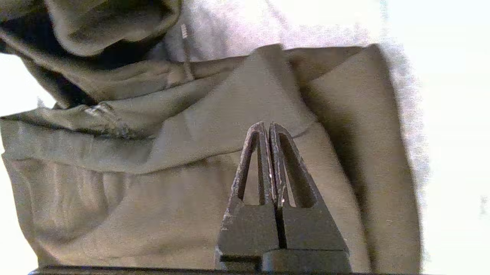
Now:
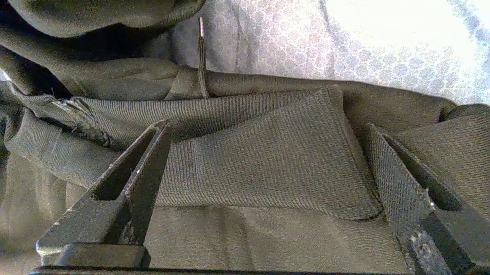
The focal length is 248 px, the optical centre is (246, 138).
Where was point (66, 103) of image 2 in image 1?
[95, 108]
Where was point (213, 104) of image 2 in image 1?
[198, 84]
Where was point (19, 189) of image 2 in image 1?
[68, 189]
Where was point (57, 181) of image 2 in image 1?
[97, 174]
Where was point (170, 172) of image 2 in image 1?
[175, 137]
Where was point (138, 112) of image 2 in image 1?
[147, 103]
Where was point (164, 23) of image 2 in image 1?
[155, 33]
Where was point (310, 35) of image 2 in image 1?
[262, 21]
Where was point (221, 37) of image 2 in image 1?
[200, 37]
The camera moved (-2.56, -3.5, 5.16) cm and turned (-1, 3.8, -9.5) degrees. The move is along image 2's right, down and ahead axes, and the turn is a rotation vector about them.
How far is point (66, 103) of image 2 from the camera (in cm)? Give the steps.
Match in image 1: (95, 108)
Lens distortion: small
Without the rotation = (95, 108) rotated by (1, -3.8, 9.5) degrees = (79, 75)
Shift in y = 75 - 103 = -28 px
Pixels from centre = 75 - 138 = -63 px
Depth = (focal length * move down - pixels from centre * move ahead) / shift = (248 * (-3.5) - (-63) * 5.16) / (-28) = (-868 - (-325.08)) / (-28) = -542.92 / (-28) = 19.4 cm
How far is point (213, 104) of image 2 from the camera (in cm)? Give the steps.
Match in image 1: (198, 84)
Lens distortion: small
Without the rotation = (198, 84) rotated by (1, -3.8, 9.5) degrees = (191, 70)
Shift in y = 70 - 104 = -34 px
Pixels from centre = 70 - 138 = -68 px
Depth = (focal length * move down - pixels from centre * move ahead) / shift = (248 * (-3.5) - (-68) * 5.16) / (-34) = (-868 - (-350.88)) / (-34) = -517.12 / (-34) = 15.2 cm
